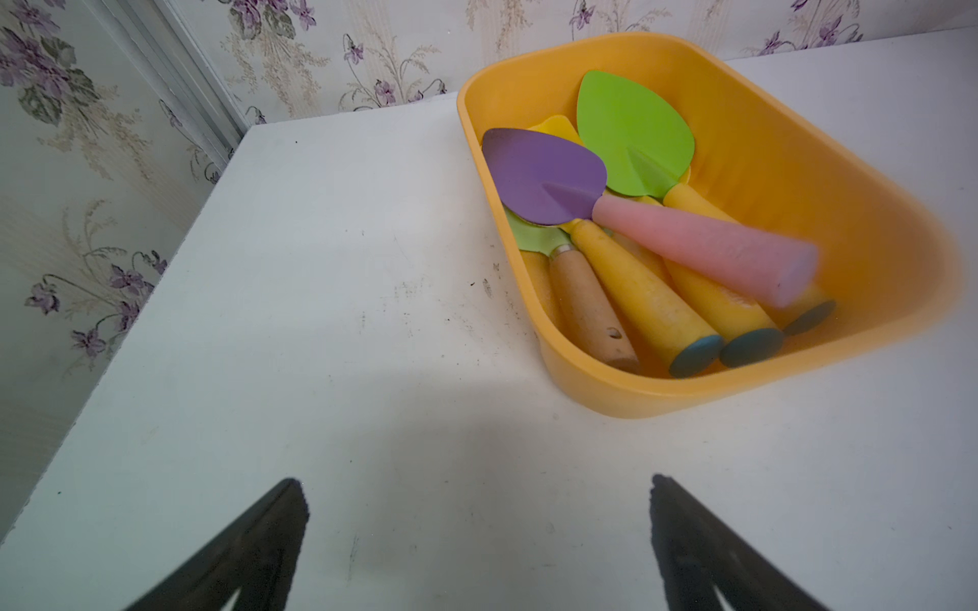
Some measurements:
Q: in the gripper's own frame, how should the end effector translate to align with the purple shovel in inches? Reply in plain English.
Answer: You'd go 1.7 inches to the right and 2.1 inches up.
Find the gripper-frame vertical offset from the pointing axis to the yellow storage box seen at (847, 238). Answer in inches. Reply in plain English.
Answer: The TCP, moving up or down in the gripper frame to center on the yellow storage box seen at (847, 238), needs to go 1.6 inches up.
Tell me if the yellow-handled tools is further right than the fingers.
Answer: Yes
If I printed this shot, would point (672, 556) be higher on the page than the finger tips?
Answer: No.
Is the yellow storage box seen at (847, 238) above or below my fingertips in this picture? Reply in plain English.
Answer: The yellow storage box seen at (847, 238) appears above the fingertips in the picture.
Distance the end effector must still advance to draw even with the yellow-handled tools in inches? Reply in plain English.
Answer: Close to 3.2 inches.
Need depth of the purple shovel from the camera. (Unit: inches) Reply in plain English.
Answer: I'd estimate 9.4 inches.
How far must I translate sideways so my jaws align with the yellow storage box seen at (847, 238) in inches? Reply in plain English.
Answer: It's 6.7 inches to the right.
